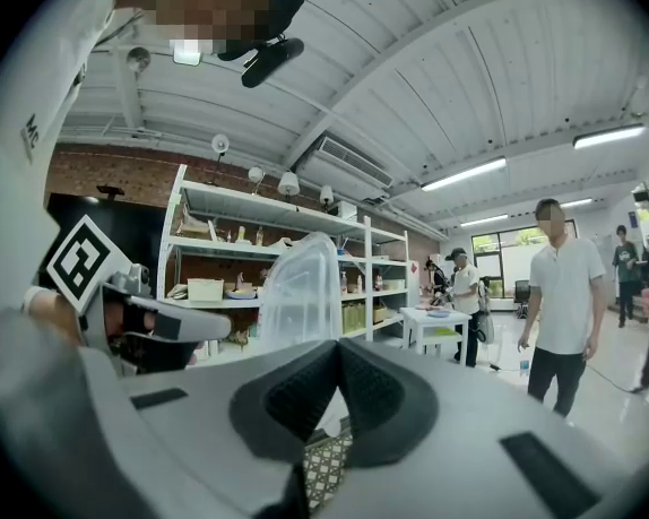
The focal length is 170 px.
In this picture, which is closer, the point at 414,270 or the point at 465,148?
the point at 465,148

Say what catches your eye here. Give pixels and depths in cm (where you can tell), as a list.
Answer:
- white T-shirt (564, 295)
- small white table (448, 321): 138.4 cm

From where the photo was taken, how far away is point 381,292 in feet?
7.06

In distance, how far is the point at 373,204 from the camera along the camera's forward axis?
3.07 meters

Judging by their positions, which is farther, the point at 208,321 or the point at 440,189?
the point at 440,189

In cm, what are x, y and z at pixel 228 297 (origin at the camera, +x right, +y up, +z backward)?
(-72.8, -29.4, -120.6)

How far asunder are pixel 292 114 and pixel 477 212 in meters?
4.22

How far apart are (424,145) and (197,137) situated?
114.81 inches

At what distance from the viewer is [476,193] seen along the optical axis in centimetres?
265.1

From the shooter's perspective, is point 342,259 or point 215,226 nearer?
point 215,226

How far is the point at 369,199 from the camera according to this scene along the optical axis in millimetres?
2951

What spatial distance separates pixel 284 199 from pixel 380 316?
78.42 inches

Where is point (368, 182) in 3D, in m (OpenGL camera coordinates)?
(0.629, 1.129, -2.307)

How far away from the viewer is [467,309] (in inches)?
63.50

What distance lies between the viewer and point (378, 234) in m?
2.33

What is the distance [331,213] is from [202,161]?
1.71m

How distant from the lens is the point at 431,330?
5.396ft

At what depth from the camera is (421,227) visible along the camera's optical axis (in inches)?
156.26
